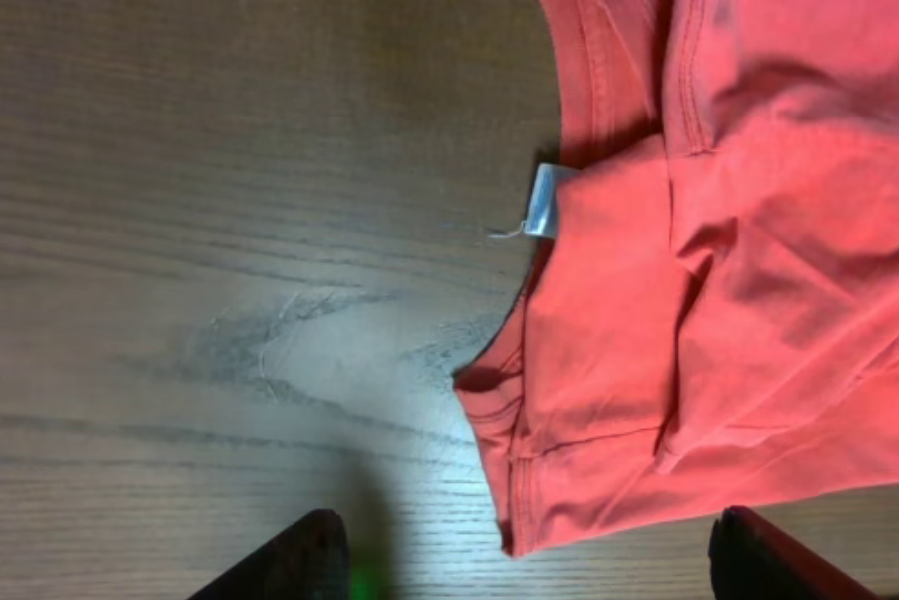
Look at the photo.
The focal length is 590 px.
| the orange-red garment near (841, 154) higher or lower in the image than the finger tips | higher |
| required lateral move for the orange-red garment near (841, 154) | right |
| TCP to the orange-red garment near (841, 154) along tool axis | 198 mm |
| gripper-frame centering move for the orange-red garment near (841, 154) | right 138 mm, then up 27 mm |
